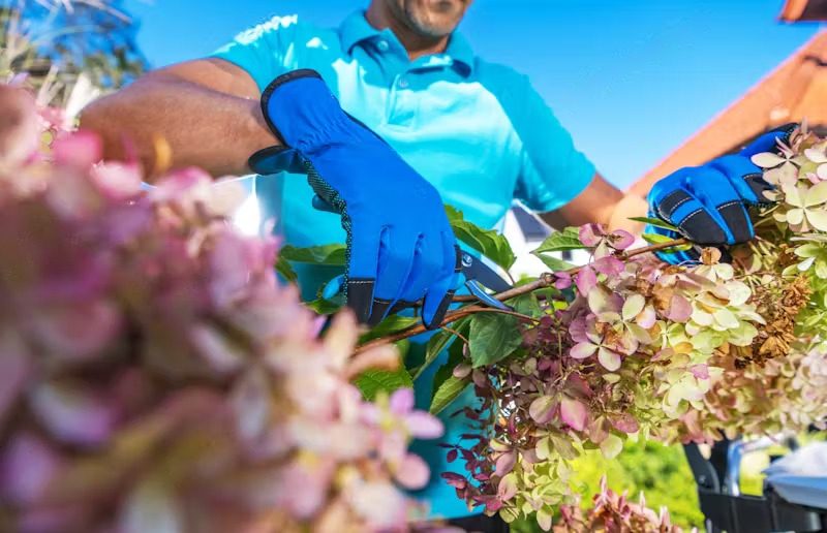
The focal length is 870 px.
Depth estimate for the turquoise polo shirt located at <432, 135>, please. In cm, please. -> About 115.8 cm
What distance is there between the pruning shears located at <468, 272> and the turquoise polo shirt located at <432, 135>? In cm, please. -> About 48.8 cm
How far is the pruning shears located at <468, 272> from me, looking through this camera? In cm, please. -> About 70.5 cm
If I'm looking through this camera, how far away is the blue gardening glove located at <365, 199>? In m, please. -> About 0.626 m
